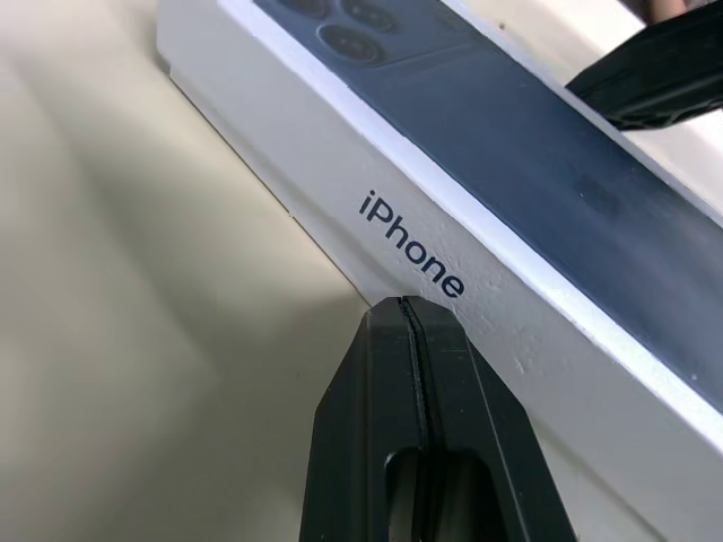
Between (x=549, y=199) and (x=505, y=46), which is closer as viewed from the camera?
(x=549, y=199)

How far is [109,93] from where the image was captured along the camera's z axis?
0.12m

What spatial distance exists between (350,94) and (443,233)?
1.42 inches

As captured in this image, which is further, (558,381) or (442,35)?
(442,35)

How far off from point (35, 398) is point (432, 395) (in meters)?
0.07

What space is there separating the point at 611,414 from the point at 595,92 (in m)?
0.12

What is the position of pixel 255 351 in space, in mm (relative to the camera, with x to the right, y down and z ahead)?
(-22, 17, 96)

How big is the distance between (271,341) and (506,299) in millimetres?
50

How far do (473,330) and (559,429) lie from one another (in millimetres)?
27

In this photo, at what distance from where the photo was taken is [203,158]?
0.12 meters

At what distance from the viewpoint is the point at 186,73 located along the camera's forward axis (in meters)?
0.12

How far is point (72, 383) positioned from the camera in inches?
3.18

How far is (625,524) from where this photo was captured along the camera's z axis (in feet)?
0.28

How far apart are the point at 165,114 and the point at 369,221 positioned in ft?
0.22

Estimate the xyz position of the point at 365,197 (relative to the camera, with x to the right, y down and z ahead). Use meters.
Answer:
(0.001, -0.016, 0.093)

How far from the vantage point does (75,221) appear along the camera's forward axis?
0.313 feet

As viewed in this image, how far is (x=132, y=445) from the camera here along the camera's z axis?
8.0 cm

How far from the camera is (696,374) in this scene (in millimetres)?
78

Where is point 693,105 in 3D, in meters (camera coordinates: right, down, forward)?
(0.107, -0.054, 0.141)

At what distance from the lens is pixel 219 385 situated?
0.293ft
